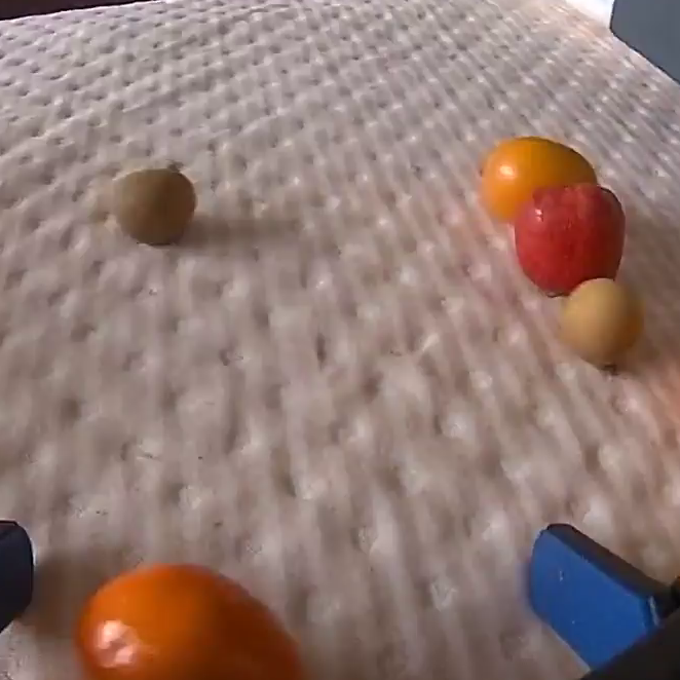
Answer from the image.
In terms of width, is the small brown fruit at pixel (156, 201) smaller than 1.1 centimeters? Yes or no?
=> no
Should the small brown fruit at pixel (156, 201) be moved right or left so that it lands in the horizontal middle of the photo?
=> right
